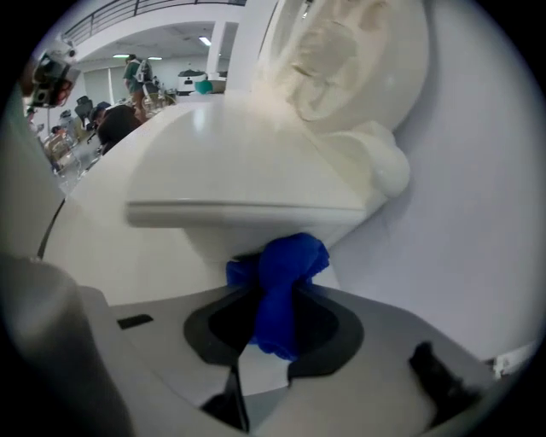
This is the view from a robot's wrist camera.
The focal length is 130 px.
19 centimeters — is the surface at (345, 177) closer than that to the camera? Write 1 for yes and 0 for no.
1

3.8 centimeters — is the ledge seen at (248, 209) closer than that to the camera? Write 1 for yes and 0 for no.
0

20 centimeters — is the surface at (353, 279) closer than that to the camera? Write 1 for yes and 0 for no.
1

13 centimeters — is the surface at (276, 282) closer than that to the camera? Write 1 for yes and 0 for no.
1

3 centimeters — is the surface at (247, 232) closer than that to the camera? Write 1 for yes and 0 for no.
0

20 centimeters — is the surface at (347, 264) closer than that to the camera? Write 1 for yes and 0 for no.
1

